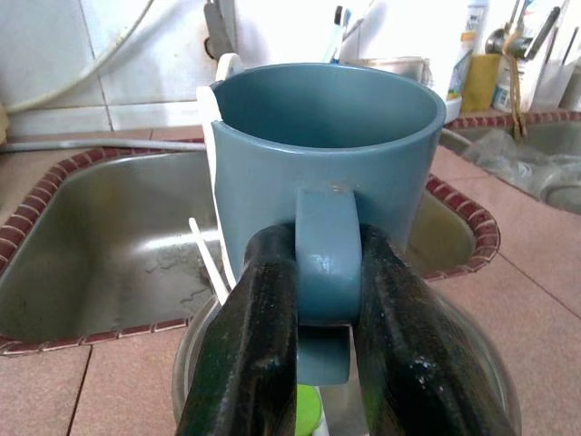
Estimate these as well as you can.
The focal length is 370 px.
I want to know how far the upright blue ceramic mug located at column 321, row 173 is from the camera. Report lengths in inches. Round it. Leave out the unit.
Answer:
4
distance pixel column 547, row 319 and the upright blue ceramic mug located at column 321, row 173
Report lengths in inches. Round it. Leave out the unit.
Answer:
9
What's the z-distance of pixel column 496, row 302 from the camera in inches? Round it. Leave out the unit.
Answer:
9
From this vantage point, how far off is pixel column 116, row 125 in inches? Round it. Leave out the unit.
Answer:
21
How much distance separates the camera from pixel column 47, row 187 in inches? Round it. Leave out the unit.
Answer:
15
Answer this for the image: pixel column 520, row 278 closer to the camera than pixel column 188, row 116? True or false?
Answer:
true
Pixel column 322, row 127 — depth in inches? Round it. Leave out the unit.
Answer:
7
